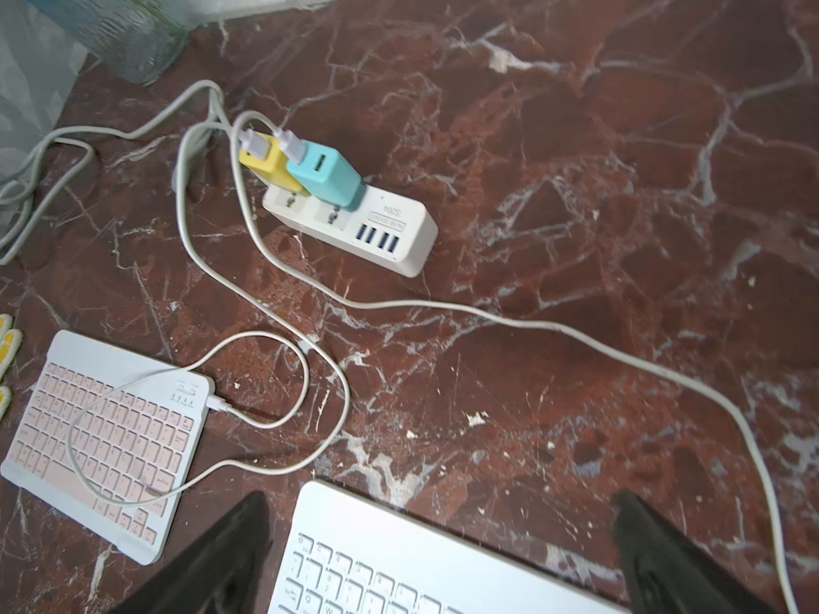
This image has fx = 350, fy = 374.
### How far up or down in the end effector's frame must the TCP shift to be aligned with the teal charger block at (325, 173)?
Go 59 mm up.

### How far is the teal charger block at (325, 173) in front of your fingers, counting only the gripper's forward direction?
Looks like 192 mm.

